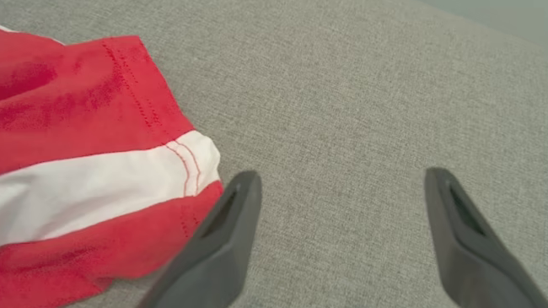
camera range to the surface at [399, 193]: 220 millimetres
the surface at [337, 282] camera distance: 193 millimetres
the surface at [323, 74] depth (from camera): 259 millimetres
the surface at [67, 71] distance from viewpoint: 208 millimetres
